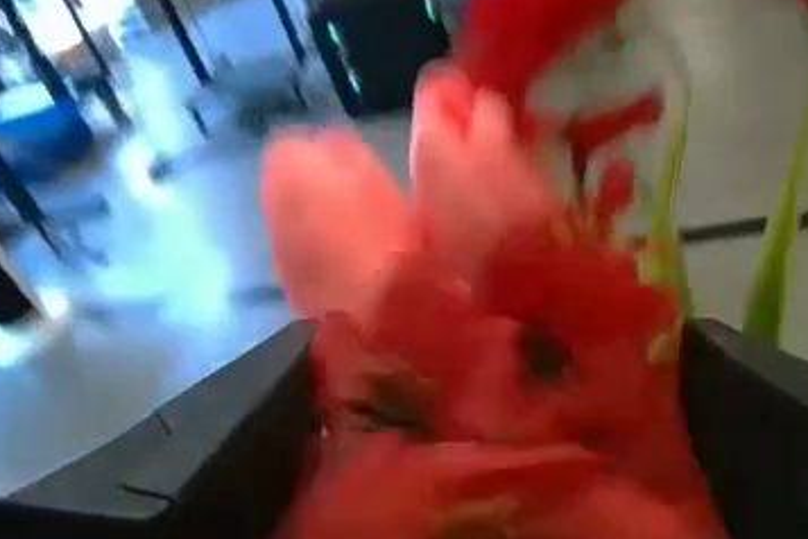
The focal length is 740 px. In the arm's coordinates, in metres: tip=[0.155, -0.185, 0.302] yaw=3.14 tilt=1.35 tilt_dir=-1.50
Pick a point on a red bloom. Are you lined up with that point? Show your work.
Red bloom: at (492, 386)
Where the gripper would land if it went straight down: (521, 352)
Gap right in the image ≈ -0.002 m
Gap up in the image ≈ -0.016 m
Image right, in the arm's axes = (cos(yaw), sin(yaw)) = (cos(3.14), sin(3.14)) = (-1.000, 0.002)
Image up, in the arm's axes = (-sin(yaw), cos(yaw)) = (-0.002, -1.000)
Move = gap right · image right + gap up · image up = -0.002 · (-1.000, 0.002) + (-0.016) · (-0.002, -1.000) = (0.002, 0.016) m
Target = tip + move = (0.155, -0.185) + (0.002, 0.016) = (0.157, -0.169) m
Distance to move = √(0.002² + 0.016²) = 0.016 m
Lined up (within 0.02 m)? 0.016 < 0.02, so yes
